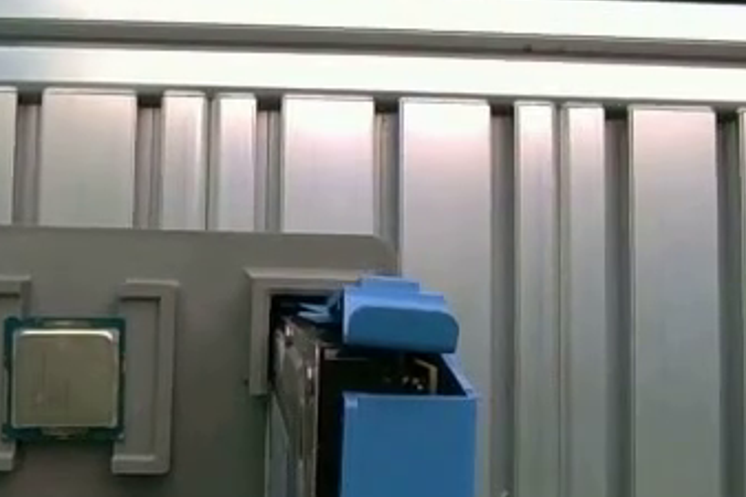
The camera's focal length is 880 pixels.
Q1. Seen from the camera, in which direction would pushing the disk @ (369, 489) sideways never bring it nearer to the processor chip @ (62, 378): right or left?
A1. right

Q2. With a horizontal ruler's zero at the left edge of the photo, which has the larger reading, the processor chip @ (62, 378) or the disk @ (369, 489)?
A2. the disk

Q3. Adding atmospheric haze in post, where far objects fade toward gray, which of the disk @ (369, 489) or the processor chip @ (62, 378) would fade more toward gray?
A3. the processor chip

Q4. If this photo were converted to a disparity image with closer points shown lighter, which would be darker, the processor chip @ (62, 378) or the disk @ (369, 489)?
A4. the processor chip

